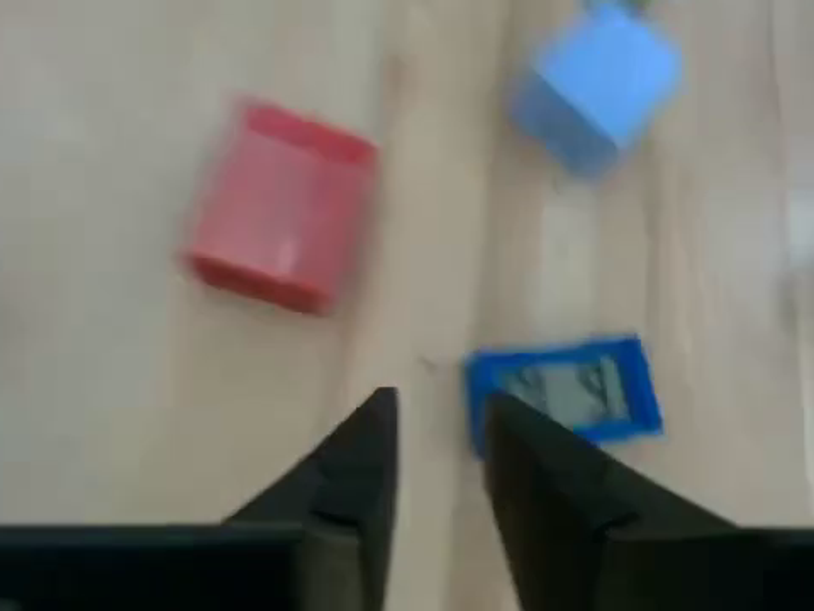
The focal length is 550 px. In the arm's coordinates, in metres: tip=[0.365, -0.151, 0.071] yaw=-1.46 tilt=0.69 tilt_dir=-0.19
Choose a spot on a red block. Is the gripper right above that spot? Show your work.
Red block: pixel (280, 207)
Going straight down, the gripper lands at: (361, 438)
Offset right in the image ≈ -0.032 m
Offset up in the image ≈ 0.066 m
Image right, in the arm's axes = (cos(yaw), sin(yaw)) = (cos(-1.46), sin(-1.46)) = (0.111, -0.994)
Image up, in the arm's axes = (-sin(yaw), cos(yaw)) = (0.994, 0.111)
Move = offset right × image right + offset up × image up = -0.032 × (0.111, -0.994) + 0.066 × (0.994, 0.111) = (0.062, 0.039) m
Target = tip + move = (0.365, -0.151) + (0.062, 0.039) = (0.427, -0.112) m
Length of the move = √(0.062² + 0.039²) = 0.073 m
Lined up (within 0.02 m)? 0.073 ≥ 0.02, so no
